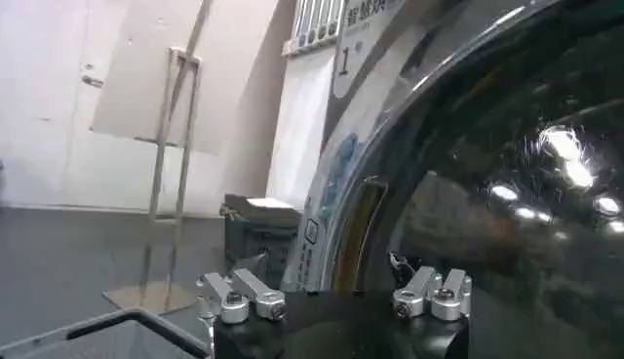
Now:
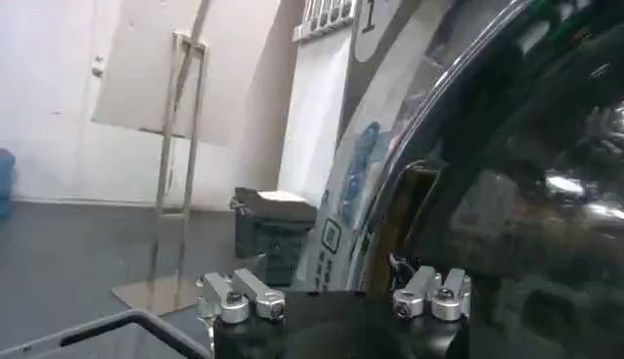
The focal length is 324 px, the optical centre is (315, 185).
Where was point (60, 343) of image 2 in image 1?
[66, 337]
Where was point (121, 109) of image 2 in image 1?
[118, 120]
